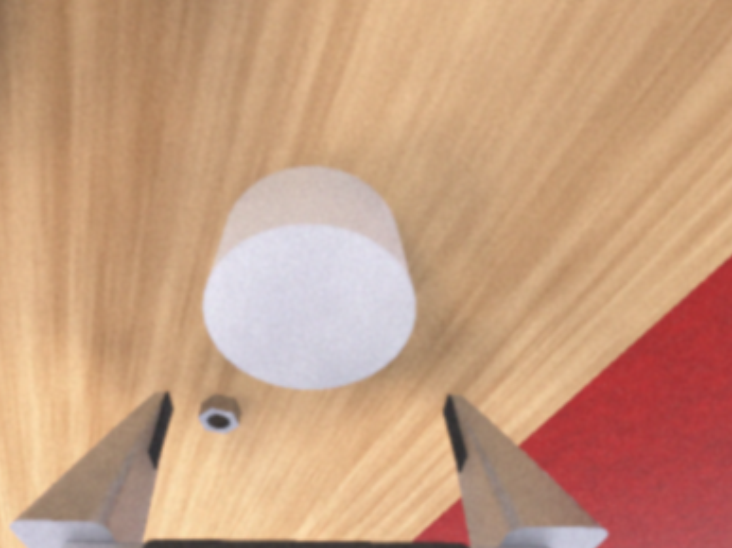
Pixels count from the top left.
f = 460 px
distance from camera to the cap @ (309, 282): 9.6 cm
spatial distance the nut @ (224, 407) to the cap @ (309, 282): 7.9 cm
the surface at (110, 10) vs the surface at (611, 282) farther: The surface at (611, 282)
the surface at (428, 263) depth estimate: 13.1 cm
